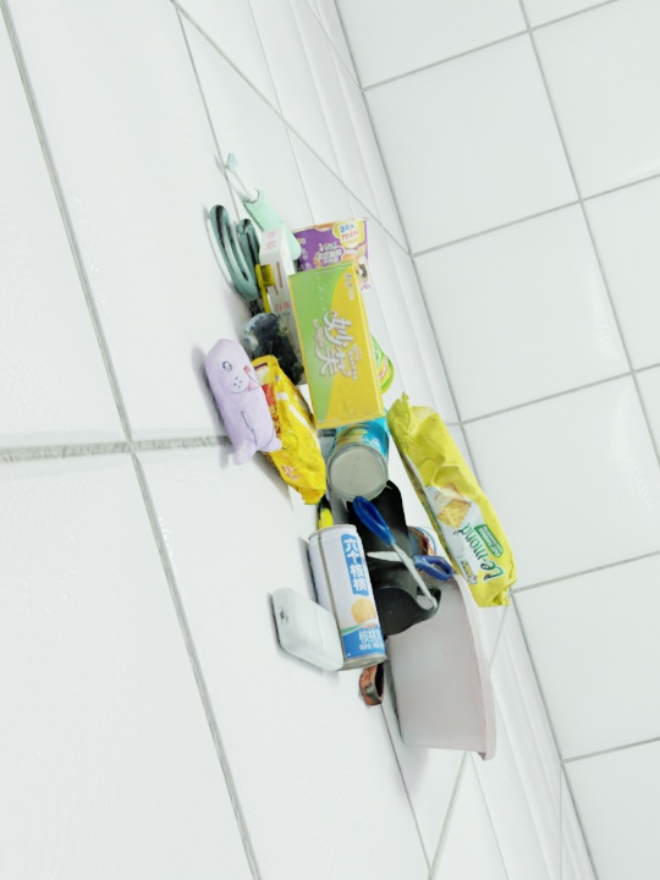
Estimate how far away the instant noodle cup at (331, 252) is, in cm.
149.7
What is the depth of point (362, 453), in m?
1.29
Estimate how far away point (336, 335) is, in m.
1.16
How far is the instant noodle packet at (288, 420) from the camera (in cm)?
107.8
